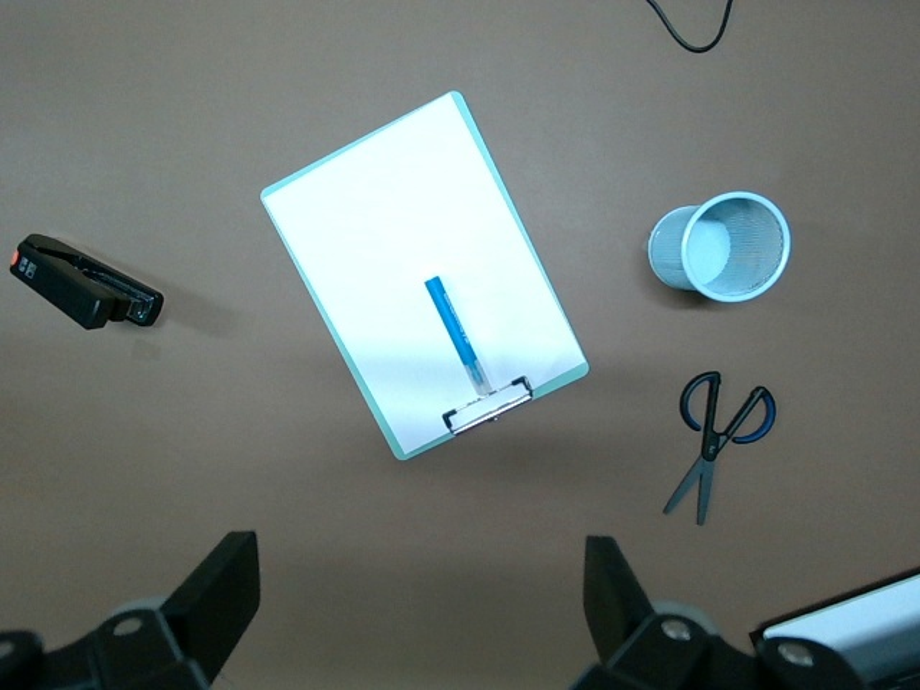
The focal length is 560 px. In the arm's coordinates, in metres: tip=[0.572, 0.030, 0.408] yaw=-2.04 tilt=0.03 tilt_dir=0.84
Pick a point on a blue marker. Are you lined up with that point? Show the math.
Blue marker: pixel (436, 288)
Going straight down, the gripper lands at: (460, 363)
Offset right in the image: about -0.023 m
Offset up in the image: about 0.076 m
Image right, in the arm's axes = (cos(yaw), sin(yaw)) = (cos(-2.04), sin(-2.04)) = (-0.452, -0.892)
Image up, in the arm's axes = (-sin(yaw), cos(yaw)) = (0.892, -0.452)
Move = offset right * image right + offset up * image up = -0.023 * (-0.452, -0.892) + 0.076 * (0.892, -0.452) = (0.078, -0.014) m
Goal = tip + move = (0.572, 0.030) + (0.078, -0.014) = (0.650, 0.016) m
Length of the move = sqrt(0.078^2 + (-0.014)^2) = 0.079 m
Lined up (within 0.02 m)? 0.079 >= 0.02, so no
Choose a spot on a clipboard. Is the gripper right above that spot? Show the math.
Clipboard: pixel (407, 207)
Going straight down, the gripper lands at: (460, 363)
Offset right in the image: about -0.051 m
Offset up in the image: about 0.156 m
Image right, in the arm's axes = (cos(yaw), sin(yaw)) = (cos(-2.04), sin(-2.04)) = (-0.452, -0.892)
Image up, in the arm's axes = (-sin(yaw), cos(yaw)) = (0.892, -0.452)
Move = offset right * image right + offset up * image up = -0.051 * (-0.452, -0.892) + 0.156 * (0.892, -0.452) = (0.162, -0.025) m
Goal = tip + move = (0.572, 0.030) + (0.162, -0.025) = (0.734, 0.005) m
Length of the move = sqrt(0.162^2 + (-0.025)^2) = 0.164 m
Lined up (within 0.02 m)? 0.164 >= 0.02, so no
